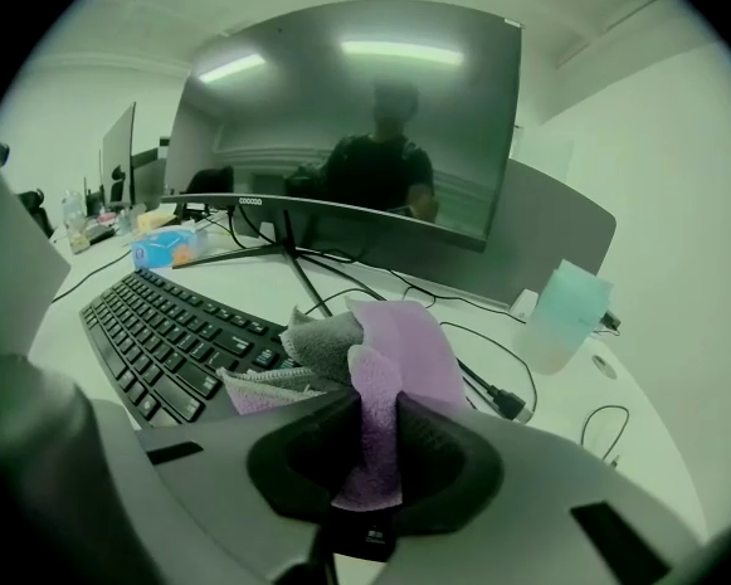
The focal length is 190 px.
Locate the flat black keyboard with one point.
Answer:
[160, 334]

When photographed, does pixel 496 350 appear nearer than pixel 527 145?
Yes

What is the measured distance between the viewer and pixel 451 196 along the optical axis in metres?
0.19

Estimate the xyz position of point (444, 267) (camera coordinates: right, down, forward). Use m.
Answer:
(0.143, -0.046, 0.328)

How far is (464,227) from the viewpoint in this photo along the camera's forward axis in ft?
0.64

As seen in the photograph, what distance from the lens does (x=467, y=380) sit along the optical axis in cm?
16.6

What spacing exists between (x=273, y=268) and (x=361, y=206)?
0.640 ft

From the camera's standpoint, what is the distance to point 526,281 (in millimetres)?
285

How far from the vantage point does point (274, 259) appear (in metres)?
0.35

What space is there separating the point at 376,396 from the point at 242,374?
94 millimetres

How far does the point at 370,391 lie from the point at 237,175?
332 millimetres

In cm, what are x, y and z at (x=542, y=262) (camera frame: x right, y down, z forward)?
(31.5, -5.8, 26.1)

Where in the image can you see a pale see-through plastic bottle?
(564,310)

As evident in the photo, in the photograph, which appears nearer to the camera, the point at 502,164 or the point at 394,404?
the point at 394,404

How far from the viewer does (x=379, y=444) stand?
0.294 feet

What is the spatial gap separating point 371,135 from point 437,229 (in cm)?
13.3

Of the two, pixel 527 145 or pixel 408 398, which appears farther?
pixel 527 145

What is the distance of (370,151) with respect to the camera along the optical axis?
0.628 ft

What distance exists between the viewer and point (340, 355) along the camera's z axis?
11.2cm
